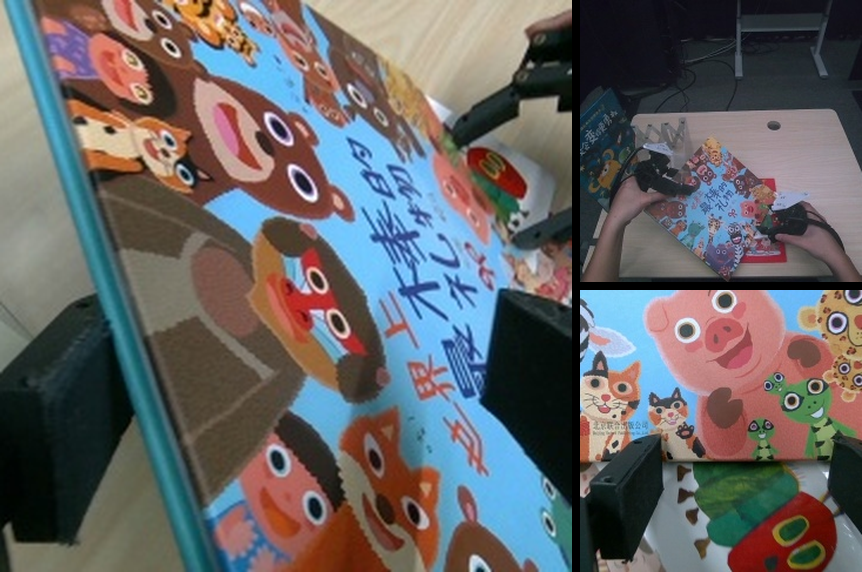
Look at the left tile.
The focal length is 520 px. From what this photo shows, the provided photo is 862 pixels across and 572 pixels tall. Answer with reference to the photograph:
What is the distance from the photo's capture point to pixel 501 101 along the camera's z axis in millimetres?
289

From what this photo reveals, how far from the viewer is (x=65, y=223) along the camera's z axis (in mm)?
246

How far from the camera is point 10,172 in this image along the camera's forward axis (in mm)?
247

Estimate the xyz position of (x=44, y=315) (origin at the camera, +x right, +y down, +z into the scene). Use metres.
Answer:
(-0.108, 0.013, 0.225)

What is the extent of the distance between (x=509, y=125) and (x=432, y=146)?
0.466 feet

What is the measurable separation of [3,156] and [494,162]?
28.1 cm

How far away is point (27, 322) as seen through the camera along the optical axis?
0.729 feet

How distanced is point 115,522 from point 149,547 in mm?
16

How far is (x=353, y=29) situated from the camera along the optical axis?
1.209ft

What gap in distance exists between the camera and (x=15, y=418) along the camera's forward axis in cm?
6.2

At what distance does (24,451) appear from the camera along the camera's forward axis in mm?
63

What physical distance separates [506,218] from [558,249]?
1.80 inches

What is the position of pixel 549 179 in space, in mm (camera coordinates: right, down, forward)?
(169, -68, 338)

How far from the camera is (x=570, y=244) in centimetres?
32.9

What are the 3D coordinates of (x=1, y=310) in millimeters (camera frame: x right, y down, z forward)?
(-123, 11, 217)

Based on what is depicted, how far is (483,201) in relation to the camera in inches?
11.65

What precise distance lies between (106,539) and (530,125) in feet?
1.235
